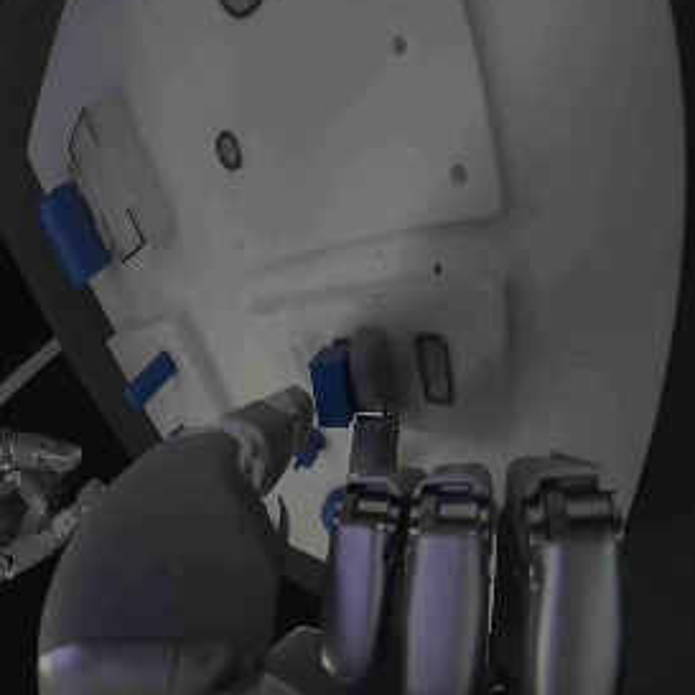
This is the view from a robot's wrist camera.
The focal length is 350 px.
distance camera to the spot at (546, 194): 87 mm
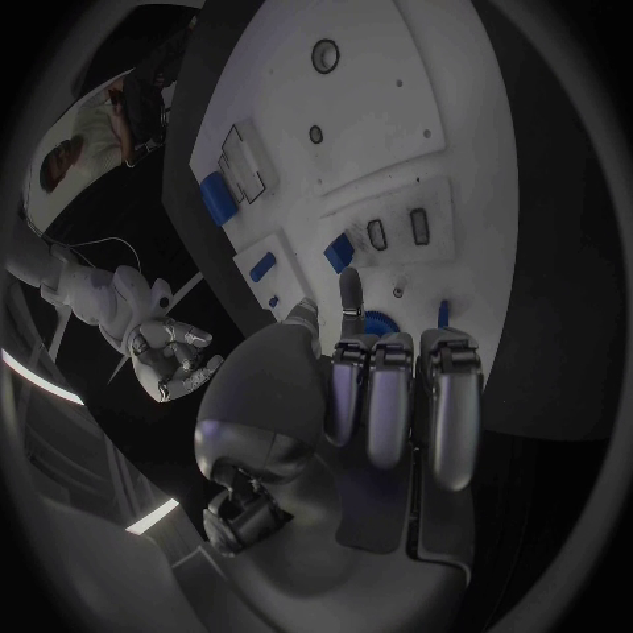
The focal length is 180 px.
distance camera to the spot at (178, 280): 1355 mm
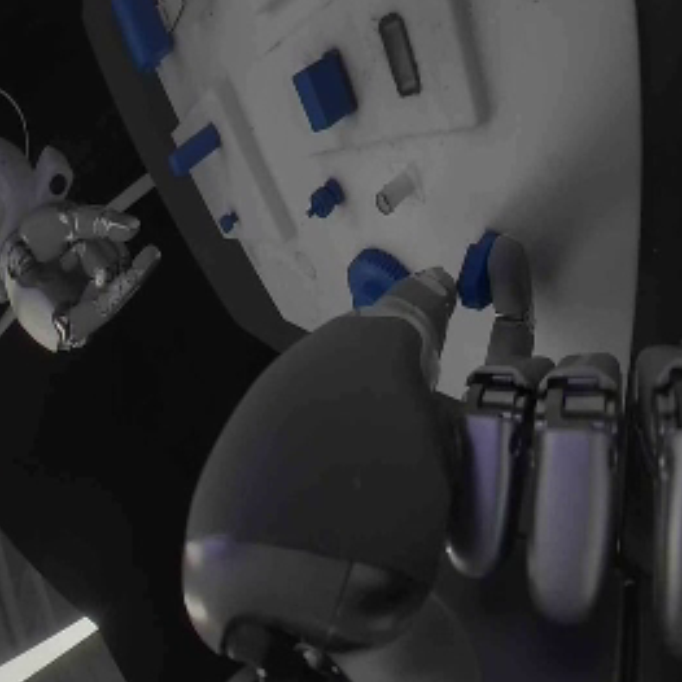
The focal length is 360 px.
distance camera to the spot at (377, 286): 216 mm
